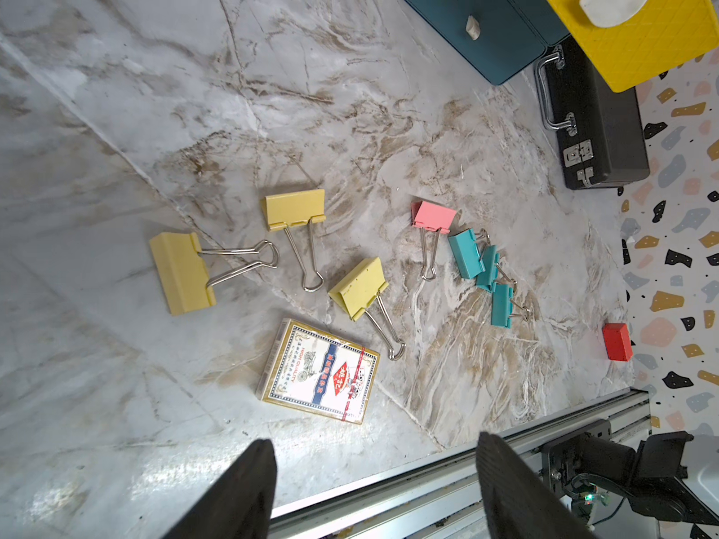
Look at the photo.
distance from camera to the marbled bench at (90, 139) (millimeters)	203
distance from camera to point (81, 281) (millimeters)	193
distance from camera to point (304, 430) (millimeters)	247
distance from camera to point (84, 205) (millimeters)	198
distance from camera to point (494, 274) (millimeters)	370
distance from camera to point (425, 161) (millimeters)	345
